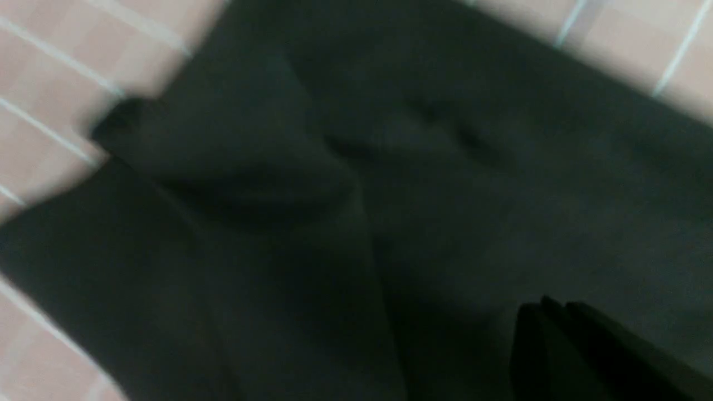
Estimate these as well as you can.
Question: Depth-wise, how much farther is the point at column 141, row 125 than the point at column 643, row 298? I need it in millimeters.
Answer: The front-to-back separation from the point at column 643, row 298 back to the point at column 141, row 125 is 63 mm.

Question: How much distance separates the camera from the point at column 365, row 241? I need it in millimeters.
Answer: The camera is separated from the point at column 365, row 241 by 215 mm.

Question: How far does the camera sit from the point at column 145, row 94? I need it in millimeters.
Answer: The point at column 145, row 94 is at a depth of 258 mm.

